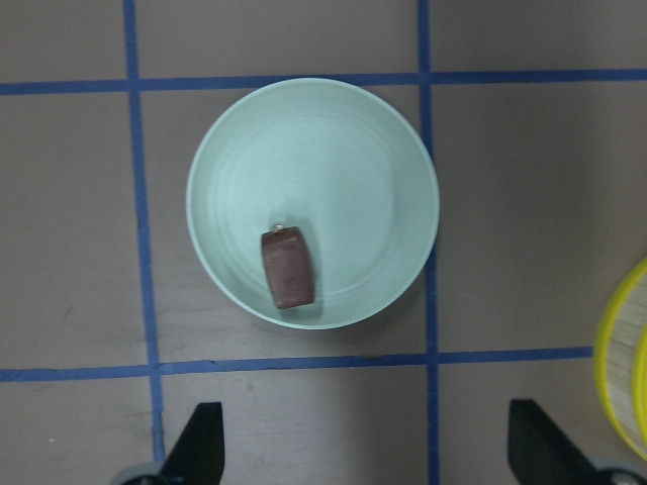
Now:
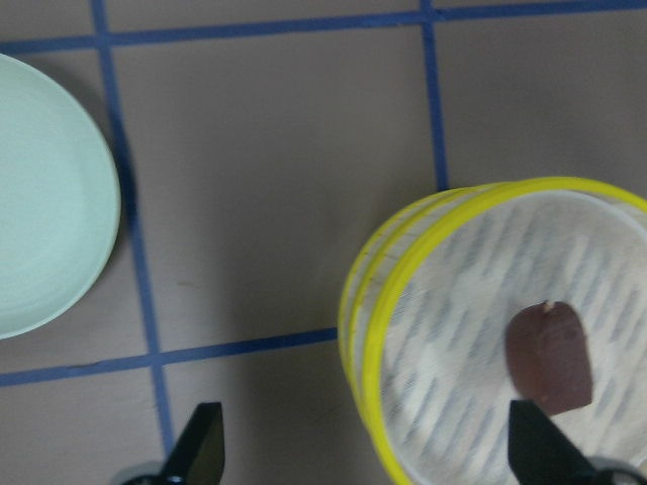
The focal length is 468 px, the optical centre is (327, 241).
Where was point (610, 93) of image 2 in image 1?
out of view
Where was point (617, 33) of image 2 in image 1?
out of view
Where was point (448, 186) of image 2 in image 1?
out of view
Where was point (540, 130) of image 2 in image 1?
out of view
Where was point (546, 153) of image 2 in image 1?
out of view
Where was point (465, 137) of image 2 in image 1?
out of view
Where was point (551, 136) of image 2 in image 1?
out of view
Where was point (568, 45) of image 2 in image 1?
out of view
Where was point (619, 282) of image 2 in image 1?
out of view
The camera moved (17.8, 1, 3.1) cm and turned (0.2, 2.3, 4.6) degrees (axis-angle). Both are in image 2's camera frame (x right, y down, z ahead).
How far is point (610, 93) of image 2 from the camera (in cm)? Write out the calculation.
Match in image 1: out of view, so can't triangulate
Depth by eye ≈ 39.1 cm
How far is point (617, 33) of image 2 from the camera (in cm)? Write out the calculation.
Match in image 1: out of view, so can't triangulate
Depth by eye ≈ 38.8 cm
